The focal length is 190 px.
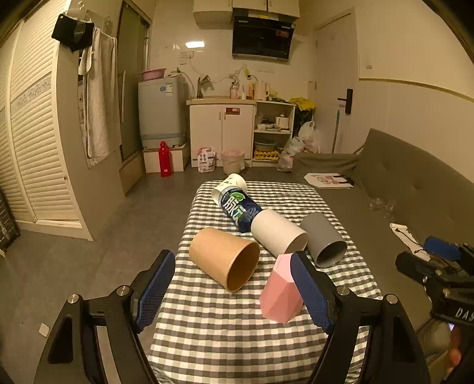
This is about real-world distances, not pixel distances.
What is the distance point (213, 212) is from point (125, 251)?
0.82 metres

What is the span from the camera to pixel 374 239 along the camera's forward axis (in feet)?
2.17

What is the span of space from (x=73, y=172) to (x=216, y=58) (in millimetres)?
2059

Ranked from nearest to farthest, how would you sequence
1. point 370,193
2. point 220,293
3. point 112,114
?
point 220,293
point 370,193
point 112,114

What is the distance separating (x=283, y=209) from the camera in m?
0.50

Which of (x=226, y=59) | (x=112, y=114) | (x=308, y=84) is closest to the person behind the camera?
(x=112, y=114)

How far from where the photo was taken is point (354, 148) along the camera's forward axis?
1409mm

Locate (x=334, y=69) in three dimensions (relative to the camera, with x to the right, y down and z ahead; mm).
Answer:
(1049, -1331, 1506)

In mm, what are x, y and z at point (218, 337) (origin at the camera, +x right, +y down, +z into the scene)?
(-23, 195, 194)

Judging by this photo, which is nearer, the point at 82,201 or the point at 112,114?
the point at 82,201

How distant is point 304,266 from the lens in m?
0.09

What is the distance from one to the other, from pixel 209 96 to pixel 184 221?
5.487 feet

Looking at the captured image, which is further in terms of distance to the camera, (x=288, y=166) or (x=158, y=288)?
(x=288, y=166)

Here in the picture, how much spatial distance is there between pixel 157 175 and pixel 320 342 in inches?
82.20

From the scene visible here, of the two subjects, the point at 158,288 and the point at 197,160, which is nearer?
the point at 158,288

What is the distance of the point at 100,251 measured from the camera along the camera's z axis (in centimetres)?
90.2

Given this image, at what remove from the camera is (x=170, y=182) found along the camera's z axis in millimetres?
1813

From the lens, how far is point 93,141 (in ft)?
3.14

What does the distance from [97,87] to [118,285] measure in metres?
1.22

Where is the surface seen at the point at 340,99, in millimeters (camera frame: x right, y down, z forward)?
(986, -899, 1437)

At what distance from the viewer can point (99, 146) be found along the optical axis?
100.4 centimetres

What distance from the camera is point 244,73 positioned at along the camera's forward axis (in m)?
2.05

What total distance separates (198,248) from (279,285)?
13.5 centimetres
